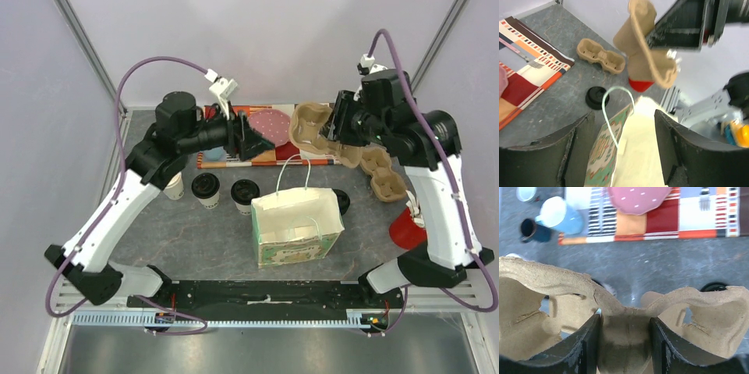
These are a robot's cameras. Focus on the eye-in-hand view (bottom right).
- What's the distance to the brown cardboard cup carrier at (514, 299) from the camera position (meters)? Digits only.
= 0.139
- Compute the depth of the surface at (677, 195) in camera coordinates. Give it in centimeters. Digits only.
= 53.9
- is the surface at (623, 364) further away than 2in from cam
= Yes
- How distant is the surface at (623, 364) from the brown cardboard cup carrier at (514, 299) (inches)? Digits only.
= 3.5
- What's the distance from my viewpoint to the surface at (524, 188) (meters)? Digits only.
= 0.630
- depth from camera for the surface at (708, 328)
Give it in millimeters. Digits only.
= 155
